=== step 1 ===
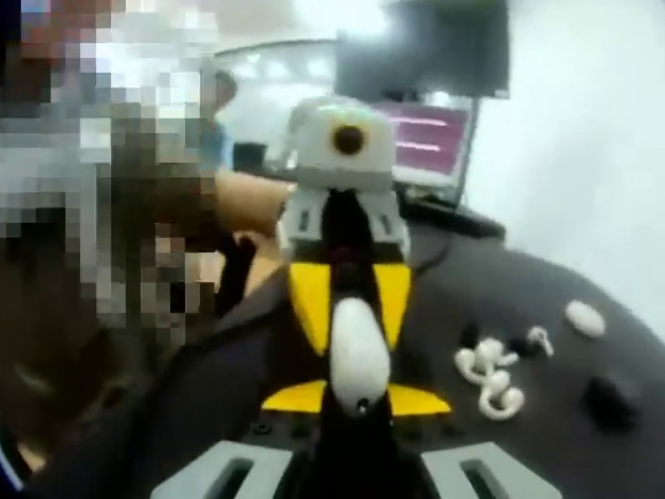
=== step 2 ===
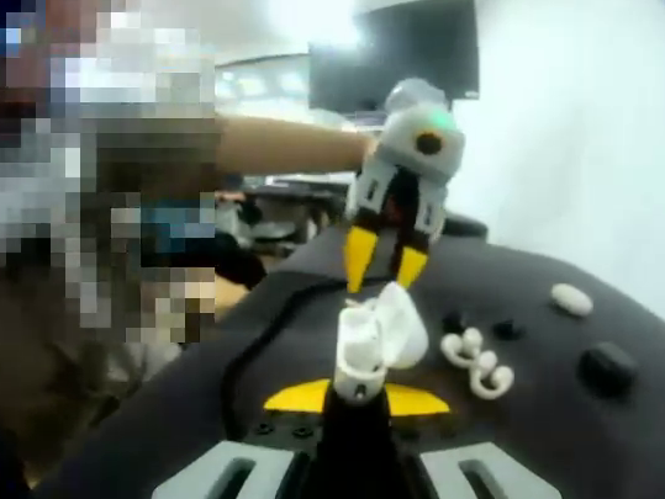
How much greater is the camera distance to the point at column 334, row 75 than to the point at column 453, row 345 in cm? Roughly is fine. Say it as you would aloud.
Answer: Sixty-three centimetres
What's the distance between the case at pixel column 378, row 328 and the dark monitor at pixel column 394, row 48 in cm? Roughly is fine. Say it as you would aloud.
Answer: Eighty-one centimetres
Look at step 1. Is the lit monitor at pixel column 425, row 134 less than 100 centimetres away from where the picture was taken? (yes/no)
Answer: Yes
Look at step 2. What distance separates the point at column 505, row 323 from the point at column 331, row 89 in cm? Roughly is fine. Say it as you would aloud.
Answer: Ninety centimetres
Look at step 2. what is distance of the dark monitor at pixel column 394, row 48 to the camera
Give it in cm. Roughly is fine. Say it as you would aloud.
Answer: Fifty-nine centimetres
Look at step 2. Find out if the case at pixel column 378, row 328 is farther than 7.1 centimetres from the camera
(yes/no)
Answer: Yes
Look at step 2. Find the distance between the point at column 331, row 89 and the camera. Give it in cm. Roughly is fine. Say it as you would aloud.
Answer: Eighty centimetres
